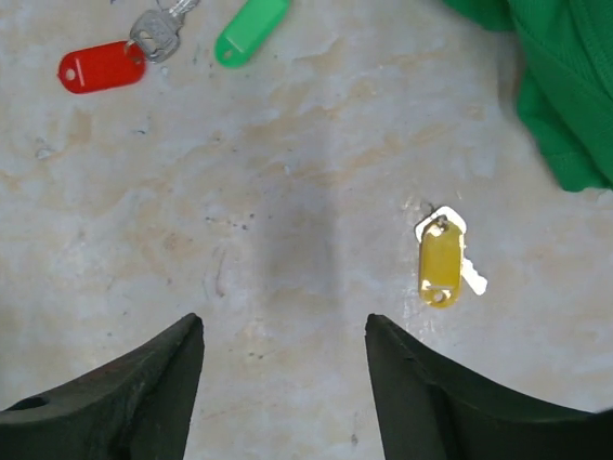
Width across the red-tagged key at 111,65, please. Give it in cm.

roughly 2.2cm

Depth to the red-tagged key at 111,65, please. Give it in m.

roughly 0.226m

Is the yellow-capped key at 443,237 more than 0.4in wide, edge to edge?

yes

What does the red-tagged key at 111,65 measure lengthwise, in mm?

roughly 49mm

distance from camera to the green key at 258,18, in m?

roughly 0.213m

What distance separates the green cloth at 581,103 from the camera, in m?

roughly 0.180m

